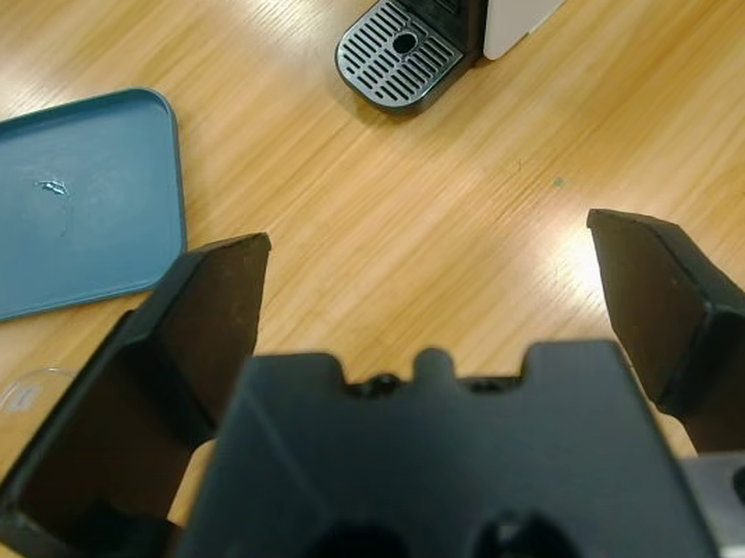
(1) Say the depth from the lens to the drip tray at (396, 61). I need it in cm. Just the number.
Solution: 31.3
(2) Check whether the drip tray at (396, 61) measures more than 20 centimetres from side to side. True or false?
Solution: false
